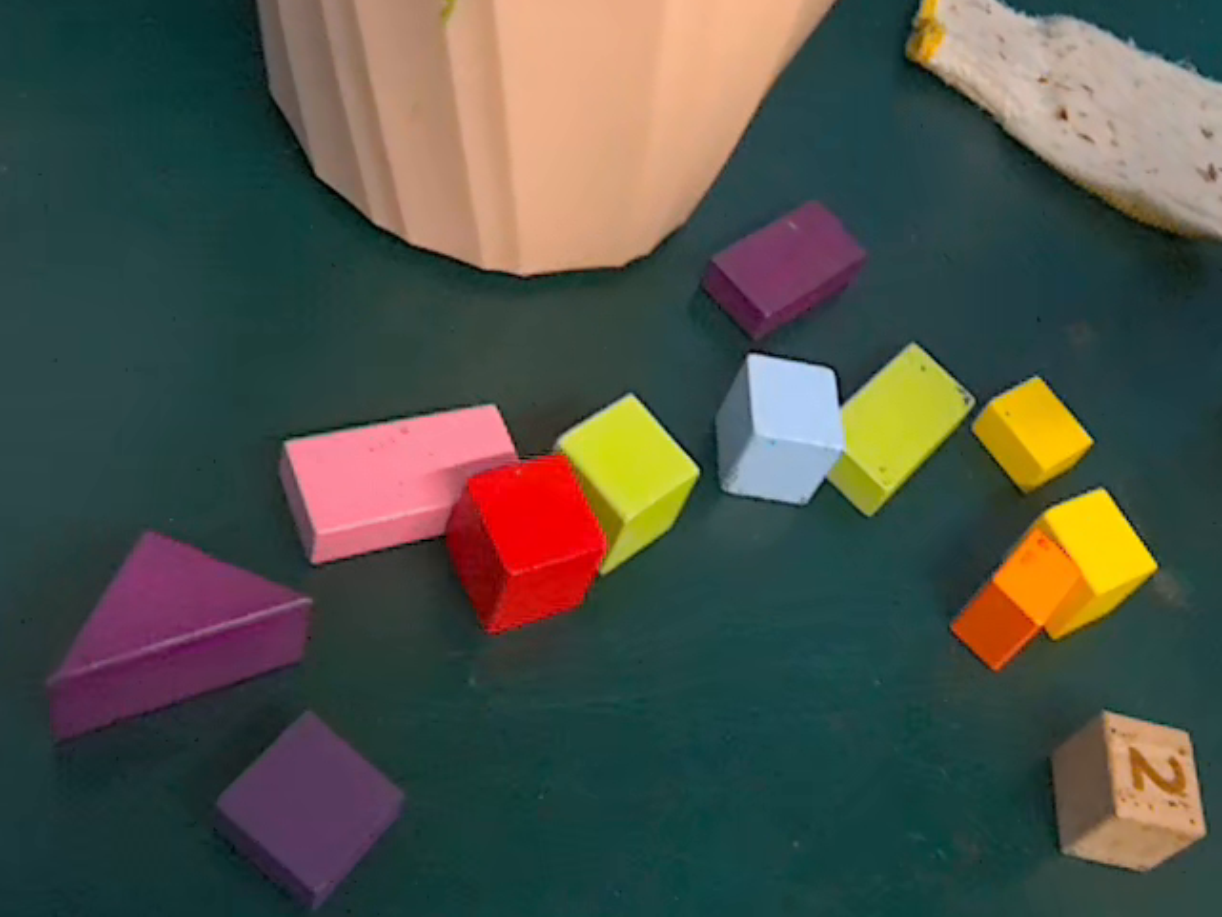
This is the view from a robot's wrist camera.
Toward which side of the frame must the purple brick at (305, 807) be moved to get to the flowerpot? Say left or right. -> right
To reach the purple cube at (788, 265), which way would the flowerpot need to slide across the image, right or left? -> right
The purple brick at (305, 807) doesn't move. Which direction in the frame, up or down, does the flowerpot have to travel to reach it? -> down
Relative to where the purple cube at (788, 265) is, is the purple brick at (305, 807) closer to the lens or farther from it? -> closer
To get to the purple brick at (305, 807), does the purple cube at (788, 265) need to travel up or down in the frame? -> down
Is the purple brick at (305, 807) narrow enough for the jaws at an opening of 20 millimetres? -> No
